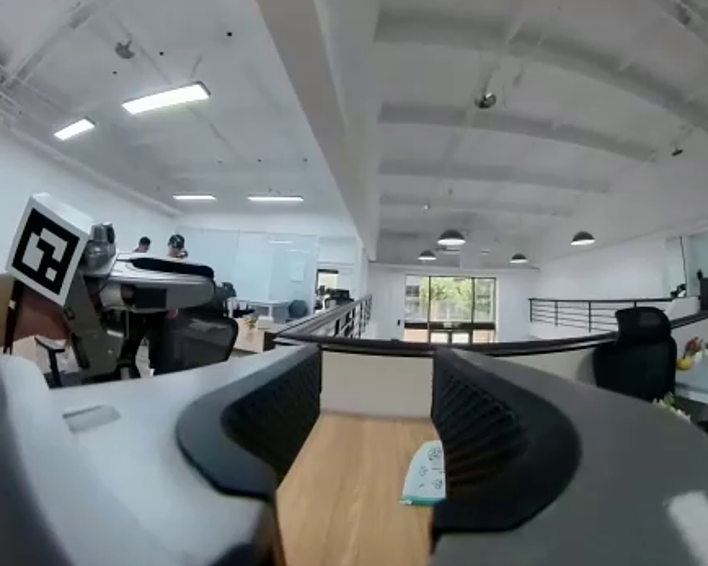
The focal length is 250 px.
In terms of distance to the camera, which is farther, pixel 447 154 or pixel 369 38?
pixel 447 154

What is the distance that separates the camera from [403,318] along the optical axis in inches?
282.08

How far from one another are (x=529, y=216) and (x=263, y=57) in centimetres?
720.2

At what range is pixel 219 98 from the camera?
2791 mm

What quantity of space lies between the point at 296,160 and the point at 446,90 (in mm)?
3293

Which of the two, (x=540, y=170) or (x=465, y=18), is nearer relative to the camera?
(x=465, y=18)

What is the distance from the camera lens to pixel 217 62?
2.096m

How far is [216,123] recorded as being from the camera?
3.399 m

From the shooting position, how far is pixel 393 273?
24.079 feet

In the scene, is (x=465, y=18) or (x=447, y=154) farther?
(x=447, y=154)

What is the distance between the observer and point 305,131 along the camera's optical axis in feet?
11.979

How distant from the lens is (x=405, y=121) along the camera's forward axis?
302.4cm

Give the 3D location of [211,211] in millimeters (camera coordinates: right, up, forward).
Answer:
(-3977, 1833, 6117)

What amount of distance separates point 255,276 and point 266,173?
99.15 inches

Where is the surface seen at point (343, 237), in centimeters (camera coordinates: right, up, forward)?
(-27.2, 112.1, 599.7)

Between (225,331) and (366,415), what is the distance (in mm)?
859

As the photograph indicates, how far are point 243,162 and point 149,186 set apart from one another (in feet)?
9.087

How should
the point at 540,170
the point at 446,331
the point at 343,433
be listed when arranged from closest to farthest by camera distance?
the point at 343,433
the point at 540,170
the point at 446,331

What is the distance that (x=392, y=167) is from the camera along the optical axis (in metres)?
4.520

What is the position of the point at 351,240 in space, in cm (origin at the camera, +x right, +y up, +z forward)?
(-6.9, 103.9, 599.2)

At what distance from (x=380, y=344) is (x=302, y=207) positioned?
566.7 cm

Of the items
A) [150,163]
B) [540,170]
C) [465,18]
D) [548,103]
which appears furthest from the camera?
[150,163]

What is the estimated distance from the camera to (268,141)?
156.53 inches
